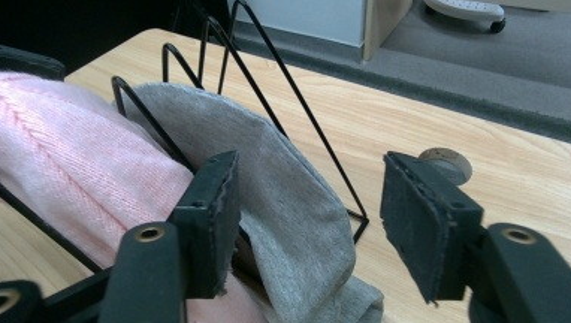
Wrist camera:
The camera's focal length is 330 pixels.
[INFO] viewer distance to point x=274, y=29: 1619 mm
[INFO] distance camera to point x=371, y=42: 1414 mm
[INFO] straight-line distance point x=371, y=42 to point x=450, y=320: 1368 mm
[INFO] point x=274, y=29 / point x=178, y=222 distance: 1691 mm
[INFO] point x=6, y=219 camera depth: 332 mm
